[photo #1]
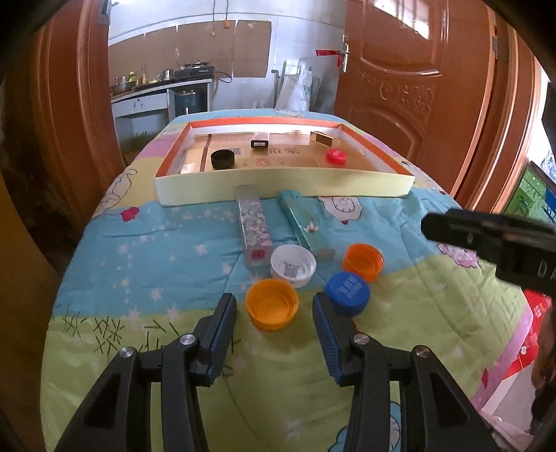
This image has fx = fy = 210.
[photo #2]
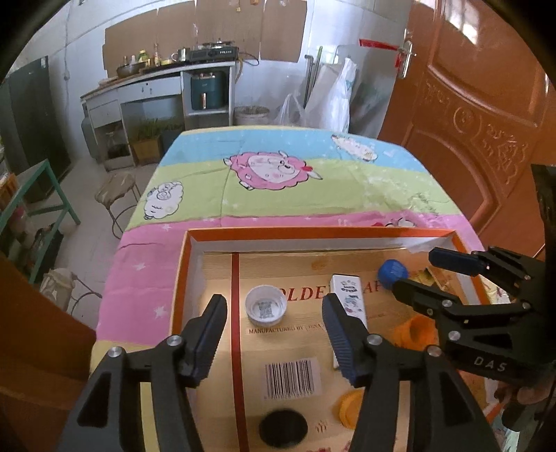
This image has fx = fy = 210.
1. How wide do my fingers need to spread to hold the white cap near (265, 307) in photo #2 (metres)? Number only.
0.030
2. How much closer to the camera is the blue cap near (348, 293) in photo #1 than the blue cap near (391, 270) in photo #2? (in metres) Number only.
0.050
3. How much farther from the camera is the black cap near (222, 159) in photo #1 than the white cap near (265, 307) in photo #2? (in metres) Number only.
0.085
